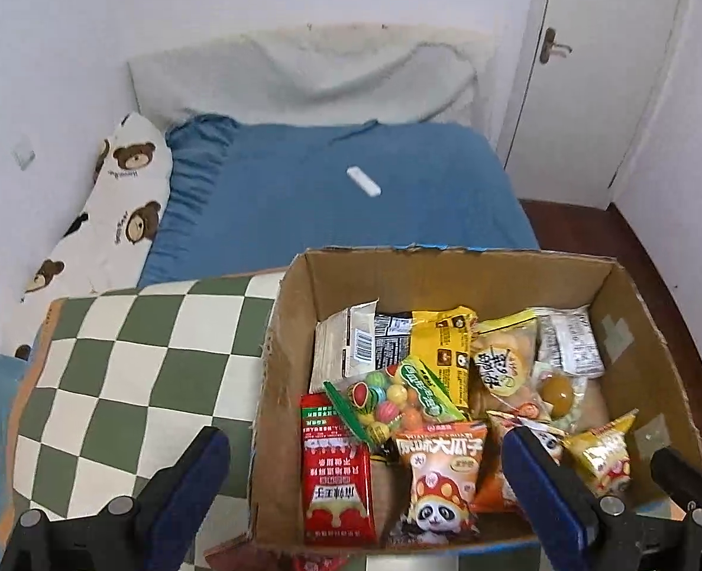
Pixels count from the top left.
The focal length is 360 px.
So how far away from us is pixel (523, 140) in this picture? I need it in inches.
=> 64.0 in
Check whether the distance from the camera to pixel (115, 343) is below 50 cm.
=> yes
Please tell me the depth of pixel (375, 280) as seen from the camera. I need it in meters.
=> 0.349 m
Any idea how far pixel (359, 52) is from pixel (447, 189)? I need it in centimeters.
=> 68.5 cm
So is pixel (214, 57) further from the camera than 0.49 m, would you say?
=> yes
